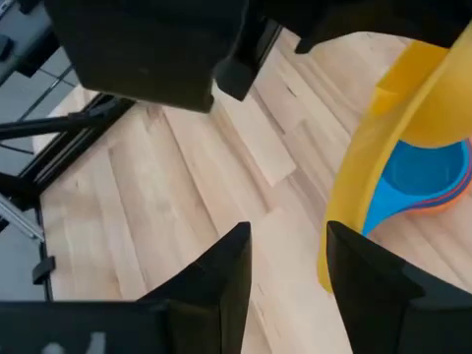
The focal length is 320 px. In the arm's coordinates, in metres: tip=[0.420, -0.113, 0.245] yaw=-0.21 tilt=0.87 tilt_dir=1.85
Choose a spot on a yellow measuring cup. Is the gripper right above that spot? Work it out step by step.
Yellow measuring cup: at (446, 88)
Where the gripper would land: (395, 280)
Gap right in the picture ≈ 0.055 m
Gap up in the picture ≈ 0.048 m
Picture right, in the arm's axes = (cos(yaw), sin(yaw)) = (cos(-0.21), sin(-0.21)) = (0.978, -0.208)
Picture up, in the arm's axes = (-sin(yaw), cos(yaw)) = (0.208, 0.978)
Move = gap right × picture right + gap up × picture up = 0.055 × (0.978, -0.208) + 0.048 × (0.208, 0.978) = (0.064, 0.036) m
Target = tip + move = (0.420, -0.113) + (0.064, 0.036) = (0.484, -0.077) m
Distance to move = √(0.064² + 0.036²) = 0.073 m
Lined up (within 0.02 m)? 0.073 ≥ 0.02, so no
